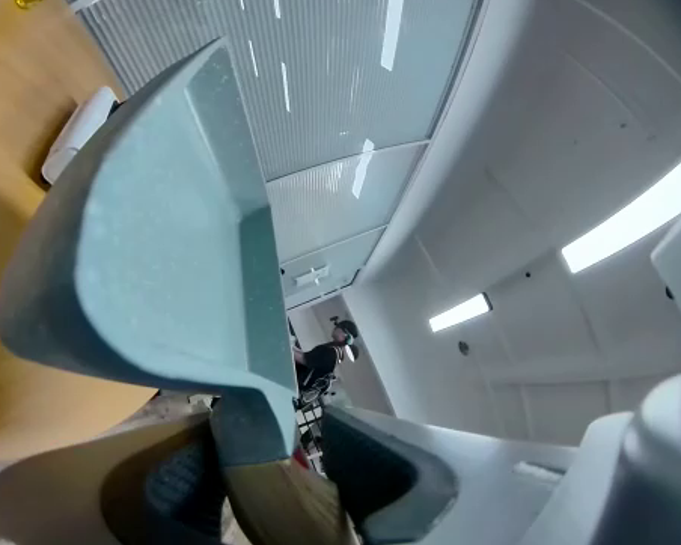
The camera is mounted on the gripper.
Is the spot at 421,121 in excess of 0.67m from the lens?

yep

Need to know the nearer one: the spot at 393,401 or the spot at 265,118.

spot at 265,118

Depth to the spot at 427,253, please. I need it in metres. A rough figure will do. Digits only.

3.1

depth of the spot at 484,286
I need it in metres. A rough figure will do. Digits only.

2.5

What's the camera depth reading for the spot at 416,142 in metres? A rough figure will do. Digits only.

1.5

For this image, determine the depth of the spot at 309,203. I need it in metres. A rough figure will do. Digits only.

1.6

